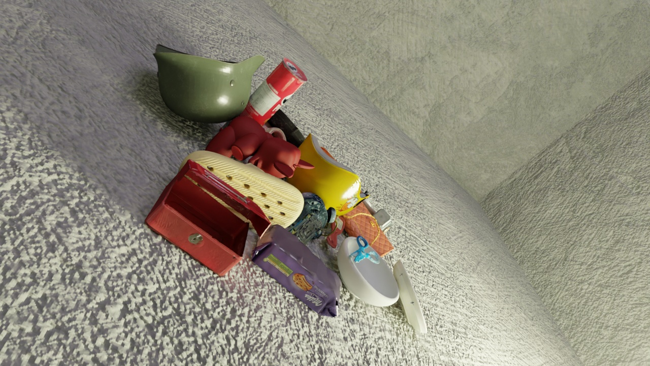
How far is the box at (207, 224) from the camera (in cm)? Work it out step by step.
Opposite edges: (160, 194), (244, 252)
True span ≈ 16.5 cm
Apparent span = √((244 − 160)² + (252 − 194)²) = 102 px
Focal length ≈ 470 px
Depth = focal length × true span / apparent span = 470 × 16.5 / 102 = 76.0 cm
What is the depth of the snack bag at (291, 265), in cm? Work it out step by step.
Opposite edges: (257, 241), (337, 305)
True span ≈ 19.5 cm
Apparent span = √((337 − 257)² + (305 − 241)²) = 102 px
Depth = focal length × true span / apparent span = 470 × 19.5 / 102 = 89.9 cm
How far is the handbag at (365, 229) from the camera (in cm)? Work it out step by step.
Opposite edges: (352, 210), (382, 256)
True span ≈ 14.8 cm
Apparent span = √((382 − 352)² + (256 − 210)²) = 55 px
Depth = focal length × true span / apparent span = 470 × 14.8 / 55 = 126.5 cm
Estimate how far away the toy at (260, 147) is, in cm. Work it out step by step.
Opposite edges: (218, 131), (314, 168)
True span ≈ 21.7 cm
Apparent span = √((314 − 218)² + (168 − 131)²) = 103 px
Depth = focal length × true span / apparent span = 470 × 21.7 / 103 = 99.0 cm
